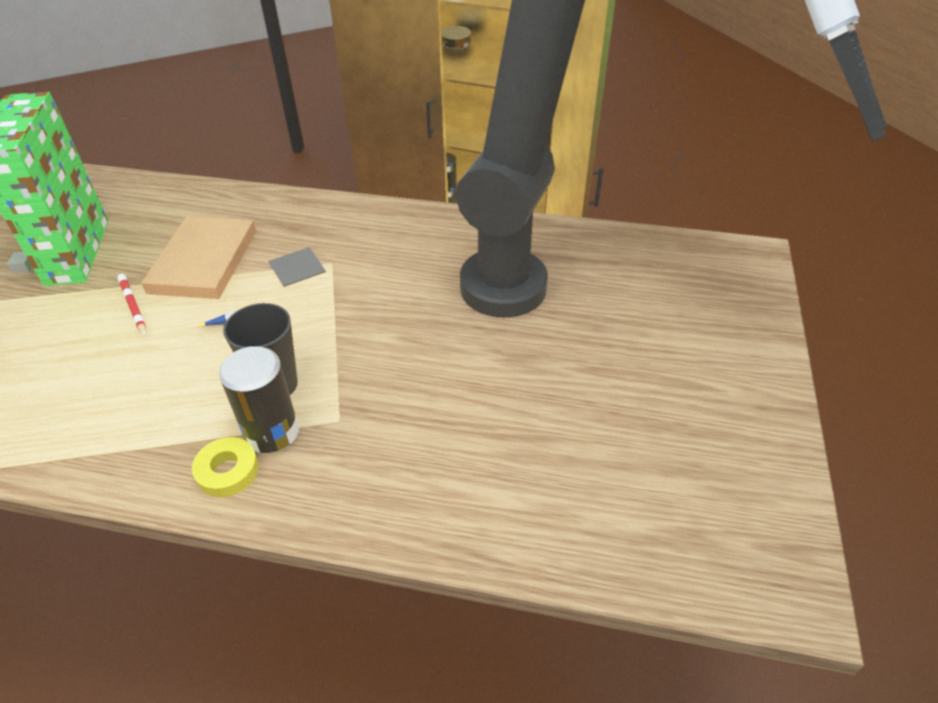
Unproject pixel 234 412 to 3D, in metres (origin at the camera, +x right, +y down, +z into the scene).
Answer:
(-0.263, 0.069, 0.787)

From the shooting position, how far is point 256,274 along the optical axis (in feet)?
3.51

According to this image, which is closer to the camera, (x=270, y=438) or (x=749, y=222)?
(x=270, y=438)

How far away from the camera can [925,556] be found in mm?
1529

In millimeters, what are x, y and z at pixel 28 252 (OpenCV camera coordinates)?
(-637, -144, 1012)

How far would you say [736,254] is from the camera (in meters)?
1.09

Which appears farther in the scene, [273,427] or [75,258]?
[75,258]

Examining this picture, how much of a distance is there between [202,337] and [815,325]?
1741 millimetres

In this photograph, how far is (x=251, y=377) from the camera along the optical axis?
756 millimetres

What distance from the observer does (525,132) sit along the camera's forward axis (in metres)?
0.81

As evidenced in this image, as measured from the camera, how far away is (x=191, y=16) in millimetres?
3326

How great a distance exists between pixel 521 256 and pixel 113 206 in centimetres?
73.8

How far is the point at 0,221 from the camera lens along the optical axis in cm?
117.8

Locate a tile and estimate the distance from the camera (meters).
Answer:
(297, 266), 1.074 meters

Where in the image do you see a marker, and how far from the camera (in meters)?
(132, 303), 1.008 meters

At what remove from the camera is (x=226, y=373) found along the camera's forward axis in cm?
76.0

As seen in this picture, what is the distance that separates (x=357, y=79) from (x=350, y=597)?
1.35 meters

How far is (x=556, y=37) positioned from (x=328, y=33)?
3220mm
